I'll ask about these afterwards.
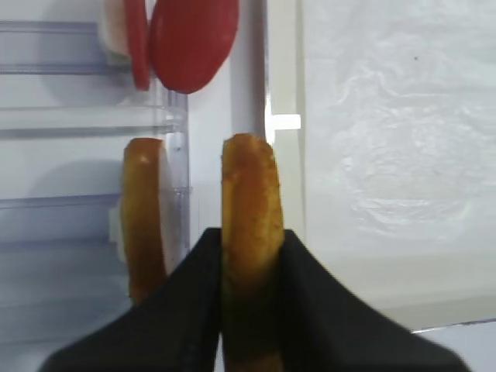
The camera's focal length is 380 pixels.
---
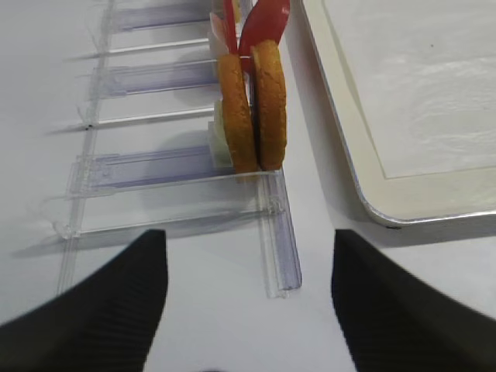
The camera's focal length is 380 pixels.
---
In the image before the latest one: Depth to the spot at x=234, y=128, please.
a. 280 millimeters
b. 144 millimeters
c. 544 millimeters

a. 280 millimeters

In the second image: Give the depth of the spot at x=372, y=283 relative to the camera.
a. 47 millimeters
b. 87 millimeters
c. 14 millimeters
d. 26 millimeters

b. 87 millimeters

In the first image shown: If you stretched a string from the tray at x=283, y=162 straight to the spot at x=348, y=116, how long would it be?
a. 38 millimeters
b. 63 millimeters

b. 63 millimeters

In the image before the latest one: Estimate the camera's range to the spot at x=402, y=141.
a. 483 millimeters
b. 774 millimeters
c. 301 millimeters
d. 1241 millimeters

c. 301 millimeters

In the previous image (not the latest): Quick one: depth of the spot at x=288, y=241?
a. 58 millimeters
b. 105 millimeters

b. 105 millimeters

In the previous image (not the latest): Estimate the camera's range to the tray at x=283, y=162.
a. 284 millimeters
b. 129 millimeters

a. 284 millimeters

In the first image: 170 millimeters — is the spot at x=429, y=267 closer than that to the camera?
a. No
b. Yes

a. No

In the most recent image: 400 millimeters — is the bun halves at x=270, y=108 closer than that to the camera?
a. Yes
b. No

a. Yes

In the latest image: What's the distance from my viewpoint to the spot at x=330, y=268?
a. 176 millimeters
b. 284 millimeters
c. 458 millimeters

b. 284 millimeters

